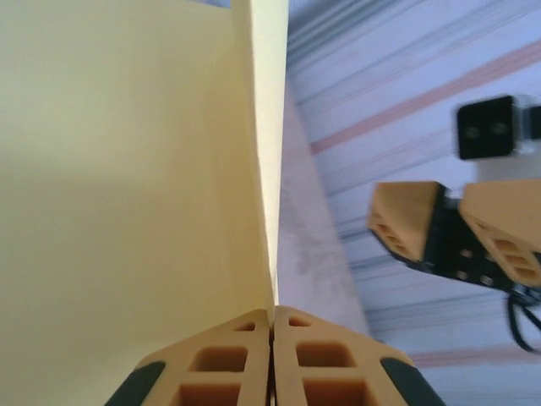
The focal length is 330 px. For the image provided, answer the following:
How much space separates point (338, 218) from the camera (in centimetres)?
76.1

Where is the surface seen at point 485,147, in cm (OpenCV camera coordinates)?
(15.3, -3.7, 22.8)

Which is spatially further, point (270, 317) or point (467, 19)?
point (467, 19)

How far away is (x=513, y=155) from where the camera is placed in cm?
21.6

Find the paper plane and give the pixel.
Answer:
(127, 169)

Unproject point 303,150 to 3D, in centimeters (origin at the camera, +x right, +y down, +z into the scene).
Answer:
(7.9, -10.7, 71.0)

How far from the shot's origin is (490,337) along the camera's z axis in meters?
0.642

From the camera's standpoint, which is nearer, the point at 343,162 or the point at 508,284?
the point at 508,284

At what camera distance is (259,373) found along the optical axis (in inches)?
2.36

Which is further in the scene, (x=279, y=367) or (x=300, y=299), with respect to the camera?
(x=300, y=299)

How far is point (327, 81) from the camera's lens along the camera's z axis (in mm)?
756

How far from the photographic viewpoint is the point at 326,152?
76.5cm

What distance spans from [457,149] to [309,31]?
63.6 centimetres

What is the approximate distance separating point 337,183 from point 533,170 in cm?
54.6

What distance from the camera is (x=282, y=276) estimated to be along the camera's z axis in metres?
0.487

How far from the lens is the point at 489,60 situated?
60.6cm

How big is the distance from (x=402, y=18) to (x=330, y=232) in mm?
466

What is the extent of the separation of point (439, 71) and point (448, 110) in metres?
0.079
